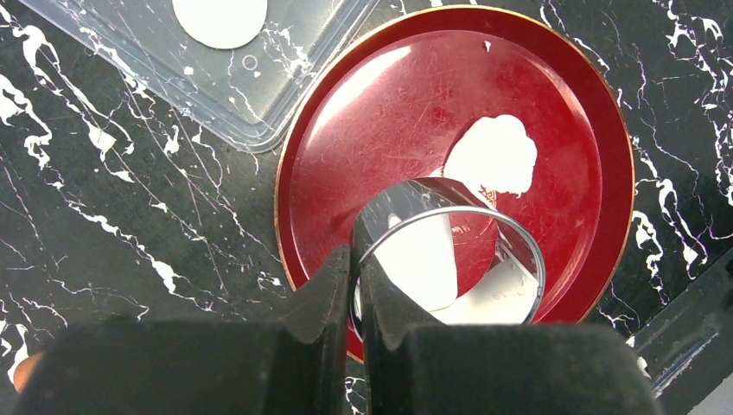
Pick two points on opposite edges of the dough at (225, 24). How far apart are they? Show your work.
Actual size ≈ 5.8 cm
Endpoints: (181, 24), (263, 24)
Apparent size = 263 − 181 = 82 px
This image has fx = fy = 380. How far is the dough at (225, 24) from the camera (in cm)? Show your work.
Distance = focal length × actual size / apparent size = 380 × 5.8 / 82 = 26.9 cm
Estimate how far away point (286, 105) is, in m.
0.28
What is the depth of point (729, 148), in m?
0.36
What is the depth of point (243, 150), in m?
0.28
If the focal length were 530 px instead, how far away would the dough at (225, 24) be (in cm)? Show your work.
Distance = focal length × actual size / apparent size = 530 × 5.8 / 82 = 37.5 cm
